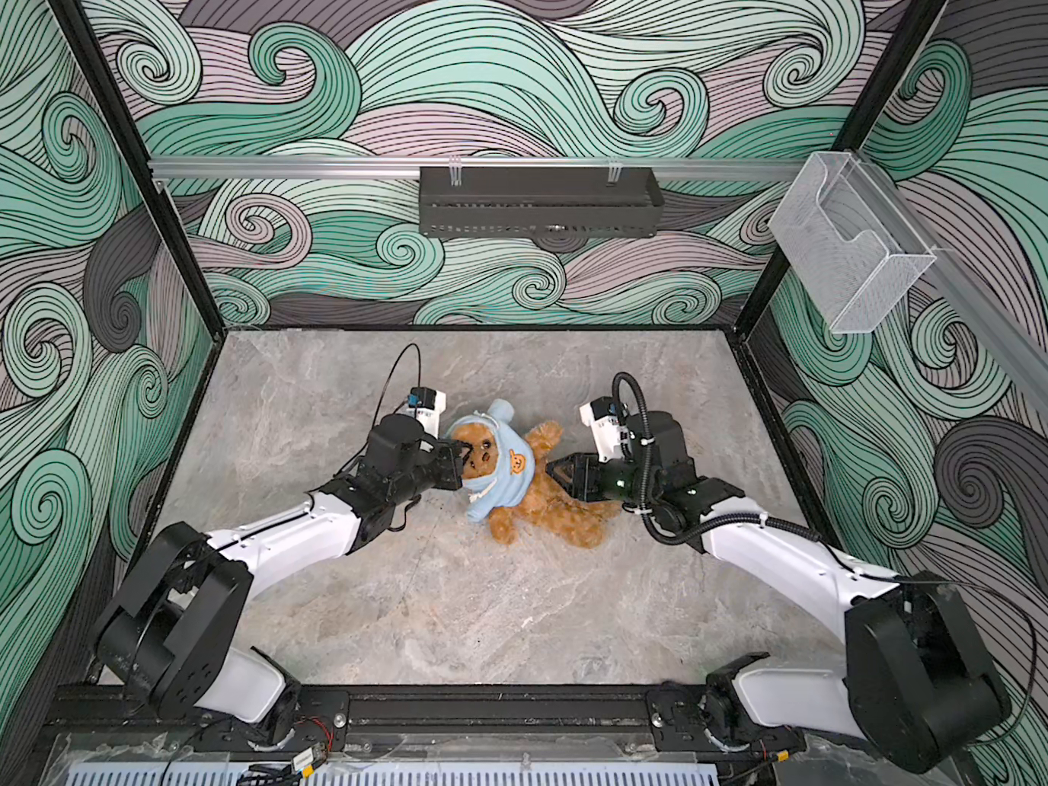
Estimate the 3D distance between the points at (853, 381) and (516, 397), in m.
0.584
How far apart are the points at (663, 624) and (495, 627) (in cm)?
25.5
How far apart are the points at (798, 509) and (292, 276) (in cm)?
105.5
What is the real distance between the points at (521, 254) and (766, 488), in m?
0.634
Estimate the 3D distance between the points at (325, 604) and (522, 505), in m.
0.343
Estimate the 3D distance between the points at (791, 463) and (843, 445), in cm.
10.6
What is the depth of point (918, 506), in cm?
81.7
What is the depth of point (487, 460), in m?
0.843
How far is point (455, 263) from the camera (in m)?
1.148
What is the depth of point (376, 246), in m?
1.124
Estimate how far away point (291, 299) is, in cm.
120.9
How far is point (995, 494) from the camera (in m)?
0.701
